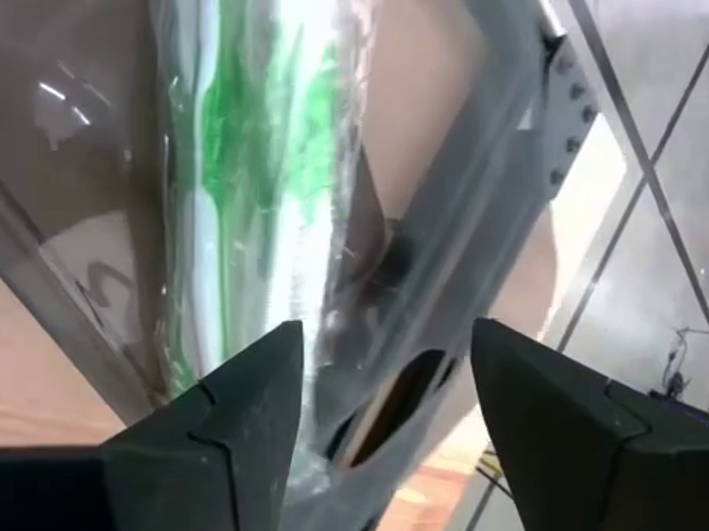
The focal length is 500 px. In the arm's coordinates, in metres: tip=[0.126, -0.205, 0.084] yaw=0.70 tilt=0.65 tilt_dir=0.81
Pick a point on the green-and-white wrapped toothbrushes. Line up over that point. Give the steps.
Green-and-white wrapped toothbrushes: at (241, 158)
Going straight down, the gripper lands at: (287, 285)
Error right in the image ≈ -0.010 m
Error up in the image ≈ 0.037 m
Image right, in the arm's axes = (cos(yaw), sin(yaw)) = (cos(0.70), sin(0.70)) = (0.765, 0.644)
Image up, in the arm's axes = (-sin(yaw), cos(yaw)) = (-0.644, 0.765)
Move = error right × image right + error up × image up = -0.010 × (0.765, 0.644) + 0.037 × (-0.644, 0.765) = (-0.031, 0.022) m
Goal = tip + move = (0.126, -0.205) + (-0.031, 0.022) = (0.095, -0.183) m
Distance to move = √((-0.031)² + 0.022²) = 0.038 m
Lined up before moving (within 0.02 m)? 0.038 ≥ 0.02, so no
